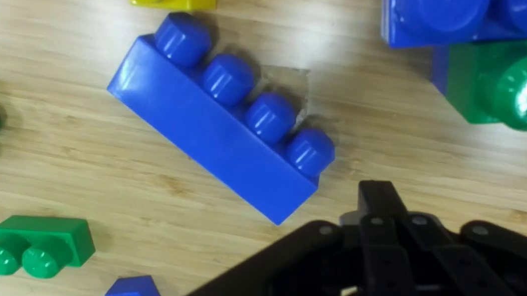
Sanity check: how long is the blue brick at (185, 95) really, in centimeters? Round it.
13 centimeters
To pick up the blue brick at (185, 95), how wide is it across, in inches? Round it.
2 inches
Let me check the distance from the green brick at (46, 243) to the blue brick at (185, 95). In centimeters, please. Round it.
17 centimeters
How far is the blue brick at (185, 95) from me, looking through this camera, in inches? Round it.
8 inches
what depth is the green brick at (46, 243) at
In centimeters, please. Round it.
26 centimeters
